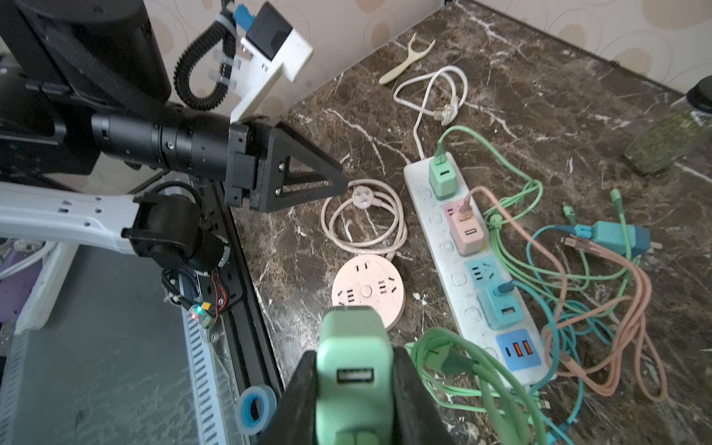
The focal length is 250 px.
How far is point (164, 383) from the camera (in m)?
0.383
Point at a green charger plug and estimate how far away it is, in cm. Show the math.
Pixel: (354, 353)
Opposite edges: (317, 375), (392, 375)
Size in pixels = 392 − 317 = 75 px
Physical size ≈ 2.4 cm
Depth = focal length × physical size / size in pixels = 250 × 2.4 / 75 = 8.0 cm
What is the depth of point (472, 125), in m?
0.445
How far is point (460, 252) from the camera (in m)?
0.323
